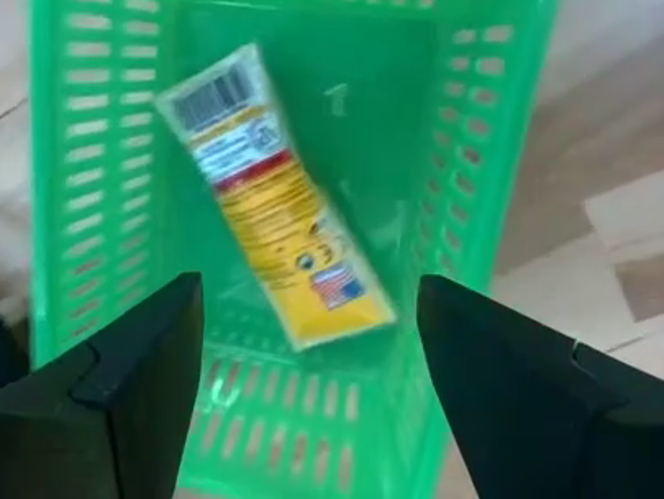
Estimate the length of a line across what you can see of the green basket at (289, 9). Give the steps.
Actual size ≈ 11.5 cm
Edges: (33, 205), (507, 205)
Apparent size = 507 − 33 = 474 px
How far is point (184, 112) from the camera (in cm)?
15.8
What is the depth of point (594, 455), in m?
0.058
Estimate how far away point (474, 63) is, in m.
0.131
